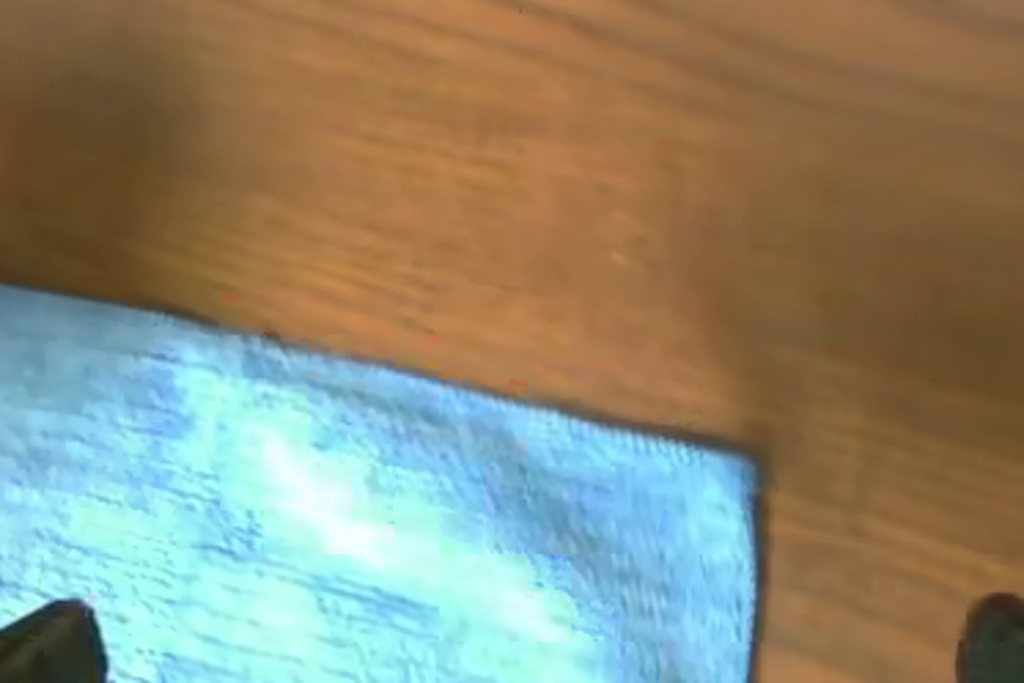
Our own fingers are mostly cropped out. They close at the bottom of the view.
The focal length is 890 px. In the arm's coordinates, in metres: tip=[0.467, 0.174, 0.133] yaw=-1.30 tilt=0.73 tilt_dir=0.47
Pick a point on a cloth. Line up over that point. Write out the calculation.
Cloth: pixel (407, 569)
Spot straight below the gripper: (616, 628)
Gap right in the picture ≈ -0.055 m
Gap up in the picture ≈ 0.014 m
Picture right, in the arm's axes = (cos(yaw), sin(yaw)) = (cos(-1.30), sin(-1.30)) = (0.267, -0.964)
Picture up, in the arm's axes = (-sin(yaw), cos(yaw)) = (0.964, 0.267)
Move = gap right × picture right + gap up × picture up = -0.055 × (0.267, -0.964) + 0.014 × (0.964, 0.267) = (-0.001, 0.057) m
New position = tip + move = (0.467, 0.174) + (-0.001, 0.057) = (0.466, 0.231) m
Distance to move = √((-0.001)² + 0.057²) = 0.057 m
Already lined up (within 0.02 m)? 0.057 ≥ 0.02, so no
